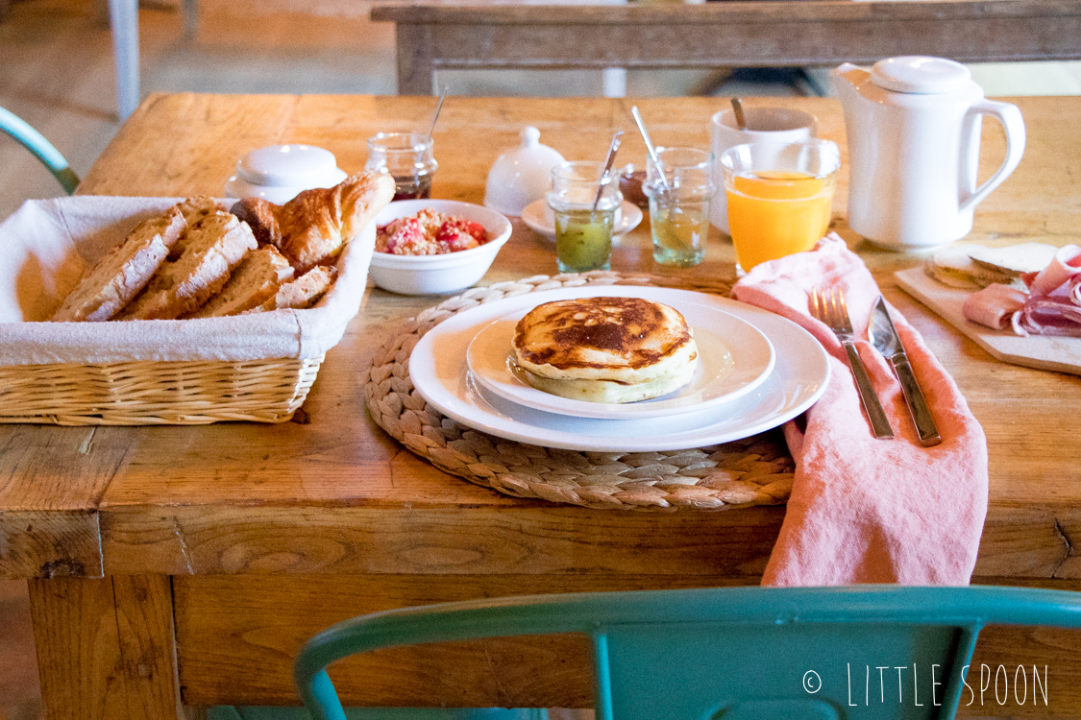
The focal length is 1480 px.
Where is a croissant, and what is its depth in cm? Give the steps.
Position in the image: (317, 218)
Edge pixels: (257, 237), (392, 194)
Apparent size = √((392 − 257)² + (237 − 194)²) = 142 px
True size ≈ 10.9 cm
Depth = focal length × true size ÷ apparent size = 1480 × 10.9 ÷ 142 = 113.6 cm
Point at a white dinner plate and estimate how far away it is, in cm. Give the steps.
Position in the image: (617, 435)
Edge pixels: (413, 380), (824, 383)
Apparent size = √((824 − 413)² + (383 − 380)²) = 411 px
True size ≈ 27.3 cm
Depth = focal length × true size ÷ apparent size = 1480 × 27.3 ÷ 411 = 98.3 cm
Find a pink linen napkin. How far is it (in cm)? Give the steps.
Position in the image: (865, 470)
Edge pixels: (816, 248), (910, 584)
Apparent size = √((910 − 816)² + (584 − 248)²) = 349 px
True size ≈ 21.7 cm
Depth = focal length × true size ÷ apparent size = 1480 × 21.7 ÷ 349 = 92.0 cm
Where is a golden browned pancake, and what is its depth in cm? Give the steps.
Position in the image: (604, 348)
Edge pixels: (513, 345), (698, 353)
Apparent size = √((698 − 513)² + (353 − 345)²) = 185 px
True size ≈ 12.1 cm
Depth = focal length × true size ÷ apparent size = 1480 × 12.1 ÷ 185 = 96.8 cm
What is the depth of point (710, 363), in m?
1.027
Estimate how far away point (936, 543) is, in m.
0.900
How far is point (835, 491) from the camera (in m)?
0.910
